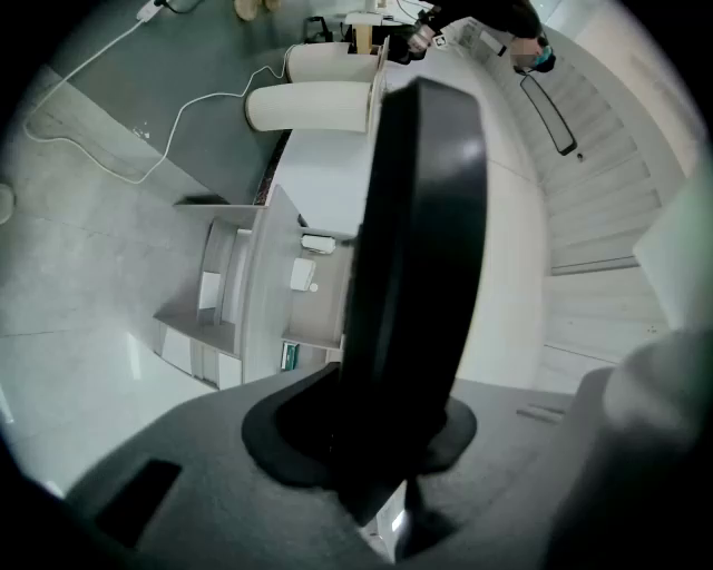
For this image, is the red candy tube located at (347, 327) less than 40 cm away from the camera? This photo doesn't show any red candy tube.
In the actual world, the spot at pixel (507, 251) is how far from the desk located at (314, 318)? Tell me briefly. About 149.0 cm.
